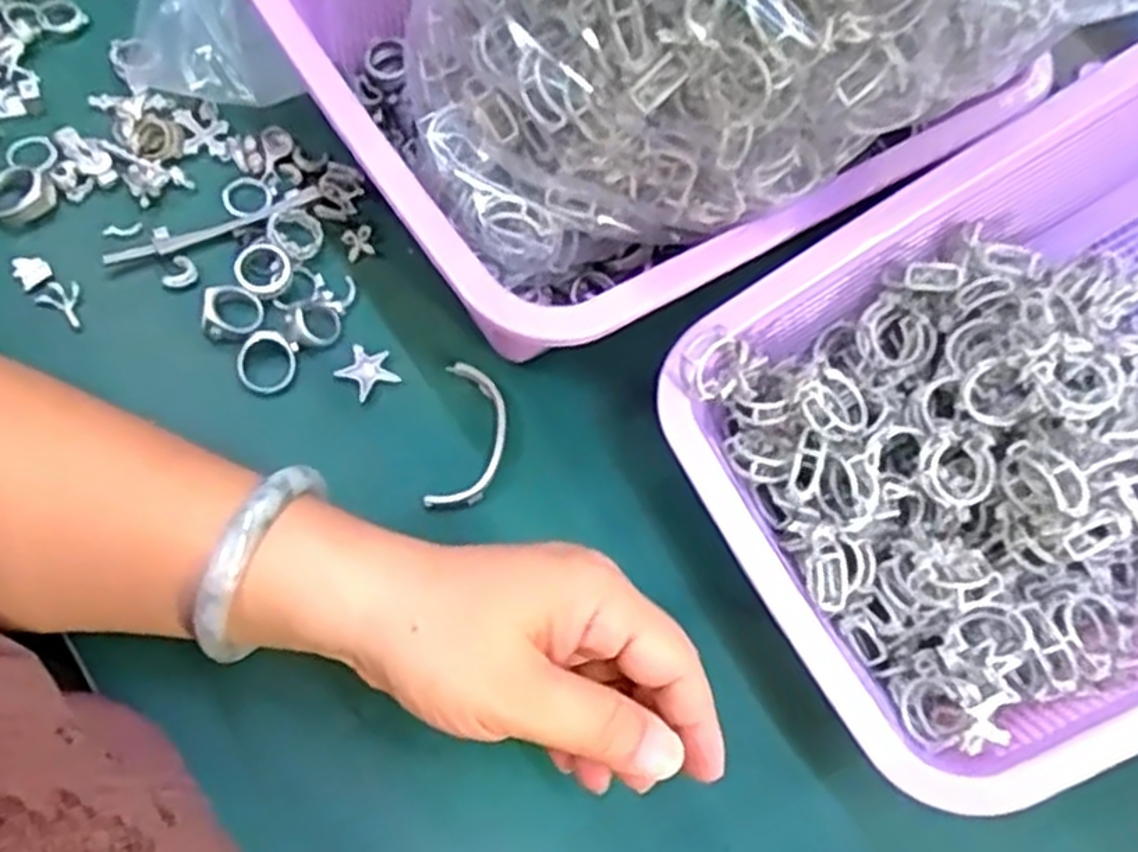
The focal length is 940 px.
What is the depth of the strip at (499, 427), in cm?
38.6
